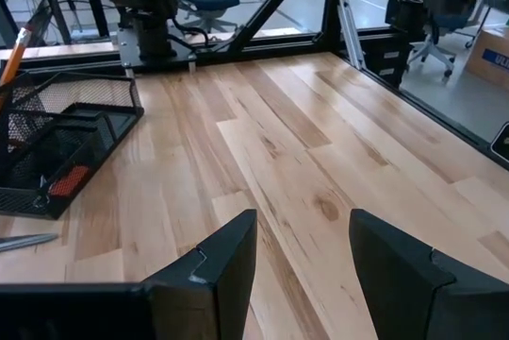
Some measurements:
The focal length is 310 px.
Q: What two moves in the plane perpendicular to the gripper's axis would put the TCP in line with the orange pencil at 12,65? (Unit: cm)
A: 26.2 cm left, 5.3 cm up
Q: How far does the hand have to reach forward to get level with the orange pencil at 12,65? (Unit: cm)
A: 20.1 cm
